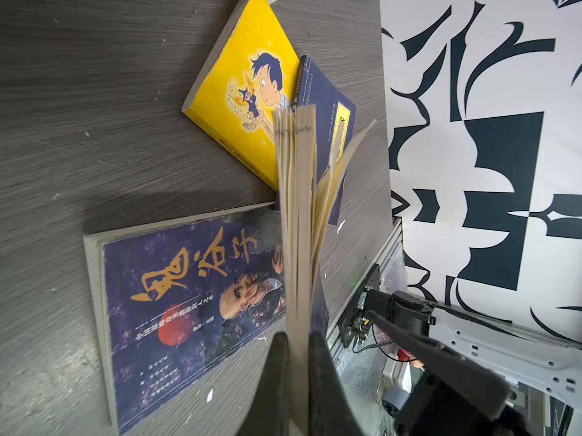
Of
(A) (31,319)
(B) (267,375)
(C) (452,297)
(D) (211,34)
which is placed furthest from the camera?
(C) (452,297)

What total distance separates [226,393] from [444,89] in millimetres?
690

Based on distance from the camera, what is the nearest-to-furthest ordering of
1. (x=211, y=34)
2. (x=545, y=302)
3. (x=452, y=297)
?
(x=211, y=34) < (x=545, y=302) < (x=452, y=297)

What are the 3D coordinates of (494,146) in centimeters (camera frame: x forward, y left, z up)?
(53.9, -46.3, 15.3)

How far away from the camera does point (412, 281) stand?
81.6 centimetres

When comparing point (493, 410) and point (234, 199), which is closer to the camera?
point (493, 410)

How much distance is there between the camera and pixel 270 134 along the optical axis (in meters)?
0.28

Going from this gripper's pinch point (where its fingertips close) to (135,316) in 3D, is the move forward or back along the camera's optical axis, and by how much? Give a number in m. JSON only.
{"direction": "forward", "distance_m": 0.086}

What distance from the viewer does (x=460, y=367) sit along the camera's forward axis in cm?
14.5

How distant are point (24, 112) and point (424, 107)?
2.272 feet

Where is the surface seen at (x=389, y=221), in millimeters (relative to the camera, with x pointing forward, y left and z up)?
(679, -278, -9)

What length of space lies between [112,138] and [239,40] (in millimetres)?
142

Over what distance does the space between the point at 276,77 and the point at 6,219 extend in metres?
0.25

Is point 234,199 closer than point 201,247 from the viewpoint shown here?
No

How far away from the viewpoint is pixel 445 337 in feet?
1.37

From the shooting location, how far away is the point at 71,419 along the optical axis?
0.594 feet

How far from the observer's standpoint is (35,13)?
5.65 inches

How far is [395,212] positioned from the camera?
75.1cm

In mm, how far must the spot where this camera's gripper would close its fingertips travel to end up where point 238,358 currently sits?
236

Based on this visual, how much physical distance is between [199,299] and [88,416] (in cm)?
10.1

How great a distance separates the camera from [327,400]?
0.06m

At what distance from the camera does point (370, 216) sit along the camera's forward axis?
567 mm

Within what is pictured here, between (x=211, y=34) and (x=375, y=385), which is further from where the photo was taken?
(x=375, y=385)

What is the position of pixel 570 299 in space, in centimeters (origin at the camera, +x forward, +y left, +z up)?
(57.2, -66.6, -18.2)

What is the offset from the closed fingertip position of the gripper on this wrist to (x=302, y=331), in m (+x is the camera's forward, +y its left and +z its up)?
(-0.006, -0.003, 0.009)

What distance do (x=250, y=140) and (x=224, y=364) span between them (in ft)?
0.77

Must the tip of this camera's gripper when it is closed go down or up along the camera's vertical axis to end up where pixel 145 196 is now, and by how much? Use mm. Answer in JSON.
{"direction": "up", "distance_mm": 64}
